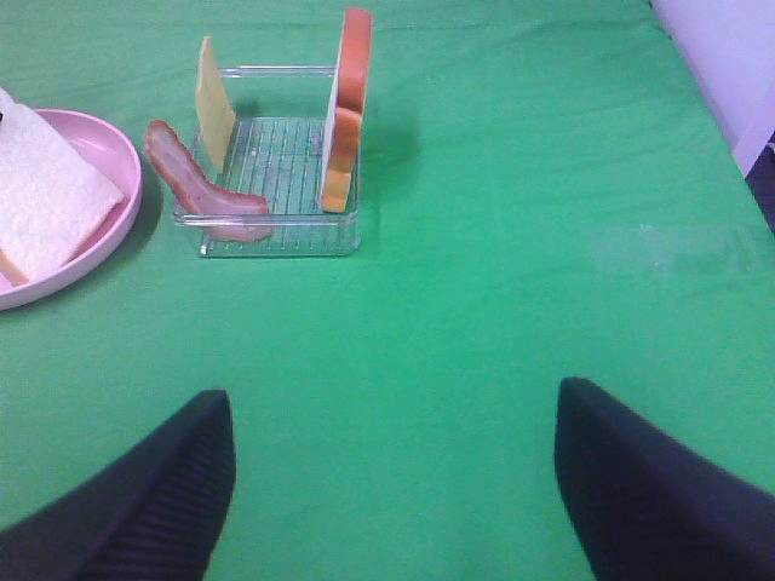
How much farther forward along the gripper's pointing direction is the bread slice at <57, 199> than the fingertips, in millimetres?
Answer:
357
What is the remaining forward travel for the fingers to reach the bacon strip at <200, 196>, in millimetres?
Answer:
339
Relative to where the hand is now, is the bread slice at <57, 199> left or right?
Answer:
left
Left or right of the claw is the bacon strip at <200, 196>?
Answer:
left
